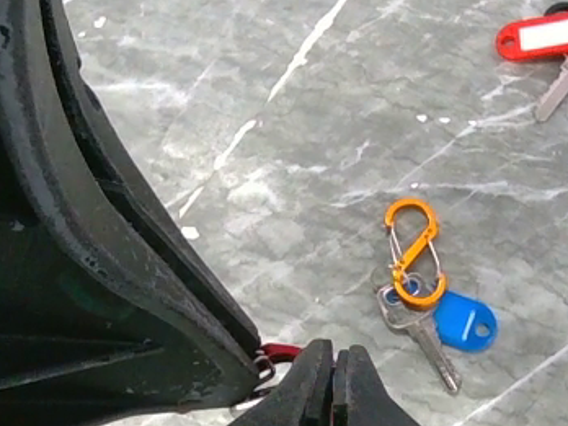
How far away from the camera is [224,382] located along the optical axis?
5.86 inches

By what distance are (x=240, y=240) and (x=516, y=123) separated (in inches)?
5.54

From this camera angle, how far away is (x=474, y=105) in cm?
30.6

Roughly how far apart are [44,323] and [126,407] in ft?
0.122

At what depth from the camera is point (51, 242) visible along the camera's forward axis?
9.7 cm

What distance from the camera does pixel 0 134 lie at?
78 mm

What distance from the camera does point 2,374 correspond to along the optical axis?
0.378 ft

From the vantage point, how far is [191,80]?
1.091 feet

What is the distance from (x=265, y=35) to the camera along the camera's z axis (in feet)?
1.106

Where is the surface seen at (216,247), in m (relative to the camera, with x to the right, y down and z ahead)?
(-0.030, 0.016, 0.297)

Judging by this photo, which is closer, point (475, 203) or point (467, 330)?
point (467, 330)

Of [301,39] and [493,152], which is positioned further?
[301,39]

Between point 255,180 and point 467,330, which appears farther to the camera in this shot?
point 255,180

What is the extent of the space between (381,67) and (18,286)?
24.8cm

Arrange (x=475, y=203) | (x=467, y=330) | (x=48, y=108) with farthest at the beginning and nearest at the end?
(x=475, y=203) → (x=467, y=330) → (x=48, y=108)

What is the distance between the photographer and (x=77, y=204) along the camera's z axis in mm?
89

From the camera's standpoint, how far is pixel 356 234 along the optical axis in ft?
0.948

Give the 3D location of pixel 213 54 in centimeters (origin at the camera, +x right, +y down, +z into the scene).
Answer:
(-3.4, -7.8, 33.7)

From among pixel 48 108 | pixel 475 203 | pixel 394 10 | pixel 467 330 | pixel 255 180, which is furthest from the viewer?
pixel 394 10

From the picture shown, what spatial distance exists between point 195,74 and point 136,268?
239 mm

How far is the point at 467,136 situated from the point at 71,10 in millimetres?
215

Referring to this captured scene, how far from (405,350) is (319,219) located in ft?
0.234

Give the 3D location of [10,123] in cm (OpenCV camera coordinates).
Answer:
(-2.8, -0.9, 7.1)
